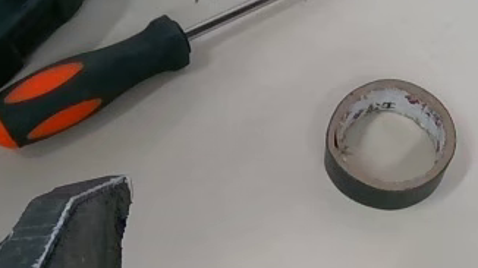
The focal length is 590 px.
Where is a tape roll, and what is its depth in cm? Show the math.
Location: (406, 100)
Edges: (332, 116), (443, 171)
Apparent size = sqrt((443 - 332)^2 + (171 - 116)^2) = 124 px
Actual size: about 4.9 cm
Distance from the camera = focal length * actual size / apparent size = 590 * 4.9 / 124 = 23.3 cm
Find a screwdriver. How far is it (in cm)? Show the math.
Location: (62, 94)
Edges: (157, 18), (182, 68)
Apparent size = sqrt((182 - 157)^2 + (68 - 18)^2) = 56 px
Actual size: about 2.4 cm
Distance from the camera = focal length * actual size / apparent size = 590 * 2.4 / 56 = 25.3 cm
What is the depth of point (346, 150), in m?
0.241
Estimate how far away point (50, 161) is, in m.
0.246
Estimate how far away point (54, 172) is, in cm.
24.4
